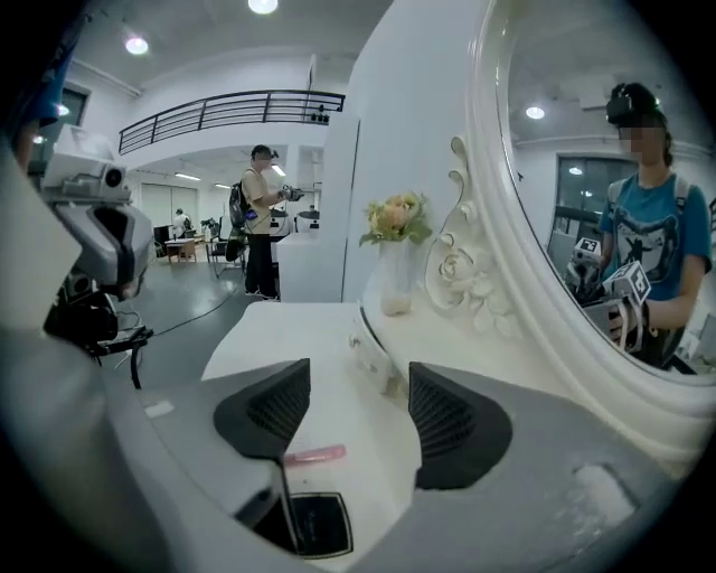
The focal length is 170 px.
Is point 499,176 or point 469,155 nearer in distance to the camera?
point 499,176

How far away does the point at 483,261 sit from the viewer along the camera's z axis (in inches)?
8.09

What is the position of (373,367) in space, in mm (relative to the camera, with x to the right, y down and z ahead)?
(24, 130, 240)

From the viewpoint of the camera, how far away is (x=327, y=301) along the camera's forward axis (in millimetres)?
1635

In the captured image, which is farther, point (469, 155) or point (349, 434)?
point (469, 155)

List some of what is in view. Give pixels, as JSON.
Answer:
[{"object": "black square compact", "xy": [317, 524]}, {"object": "pink lip-gloss tube", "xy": [314, 453]}]

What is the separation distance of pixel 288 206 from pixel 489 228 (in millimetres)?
3105

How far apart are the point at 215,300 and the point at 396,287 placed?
94.84 inches

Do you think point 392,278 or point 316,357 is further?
point 392,278

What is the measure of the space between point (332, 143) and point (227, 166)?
3609 millimetres

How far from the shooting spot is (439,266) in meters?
0.295

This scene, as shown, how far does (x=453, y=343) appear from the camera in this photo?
0.228m

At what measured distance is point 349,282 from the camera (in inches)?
53.82

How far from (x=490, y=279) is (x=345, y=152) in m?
1.463

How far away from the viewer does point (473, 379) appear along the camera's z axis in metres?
0.061

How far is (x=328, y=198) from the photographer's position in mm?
1294

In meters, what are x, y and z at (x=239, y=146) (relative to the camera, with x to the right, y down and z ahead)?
(-2.320, -2.692, 2.384)

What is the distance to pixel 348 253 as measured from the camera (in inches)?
55.97
